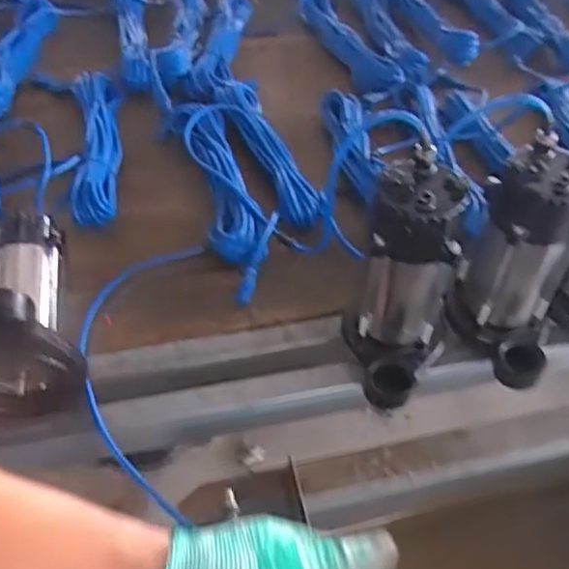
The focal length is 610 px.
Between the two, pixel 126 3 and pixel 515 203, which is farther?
pixel 126 3

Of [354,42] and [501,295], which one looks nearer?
[501,295]

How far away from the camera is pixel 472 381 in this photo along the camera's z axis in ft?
2.379

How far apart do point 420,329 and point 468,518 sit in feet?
0.795

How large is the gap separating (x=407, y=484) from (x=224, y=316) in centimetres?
29.5

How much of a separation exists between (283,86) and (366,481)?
0.798m

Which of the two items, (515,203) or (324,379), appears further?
(324,379)

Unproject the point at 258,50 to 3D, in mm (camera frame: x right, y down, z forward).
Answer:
(-48, -440, 1178)

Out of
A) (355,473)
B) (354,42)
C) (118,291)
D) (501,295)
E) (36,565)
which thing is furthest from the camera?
(354,42)

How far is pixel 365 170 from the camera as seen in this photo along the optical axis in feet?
2.905

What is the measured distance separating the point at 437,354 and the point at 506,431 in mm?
115

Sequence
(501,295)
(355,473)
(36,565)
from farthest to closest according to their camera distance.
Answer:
(501,295)
(355,473)
(36,565)

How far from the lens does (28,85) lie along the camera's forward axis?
109.5 cm

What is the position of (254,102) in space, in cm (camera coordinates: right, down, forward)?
(-4.8, -29.3, 100.6)

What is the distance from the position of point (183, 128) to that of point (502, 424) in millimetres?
626

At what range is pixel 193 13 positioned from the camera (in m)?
1.191

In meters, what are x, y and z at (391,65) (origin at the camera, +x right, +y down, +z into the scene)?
(0.188, -0.383, 1.081)

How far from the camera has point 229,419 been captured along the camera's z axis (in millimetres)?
691

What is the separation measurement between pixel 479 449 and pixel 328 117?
57.3 centimetres

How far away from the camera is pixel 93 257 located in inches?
35.03

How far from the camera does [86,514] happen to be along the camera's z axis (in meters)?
0.323

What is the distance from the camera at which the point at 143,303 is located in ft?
2.569

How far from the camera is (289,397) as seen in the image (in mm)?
691
